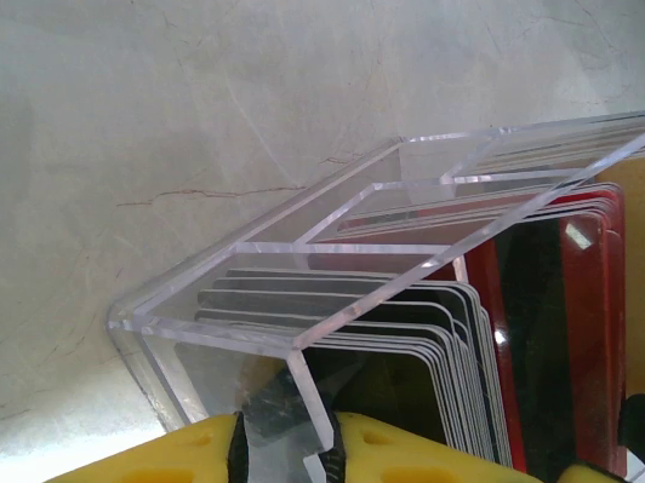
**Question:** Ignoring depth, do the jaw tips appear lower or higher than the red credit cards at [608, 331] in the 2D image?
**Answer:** Lower.

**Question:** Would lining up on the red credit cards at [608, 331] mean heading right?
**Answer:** Yes.

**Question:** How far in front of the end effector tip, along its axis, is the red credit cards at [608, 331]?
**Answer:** 6 millimetres.

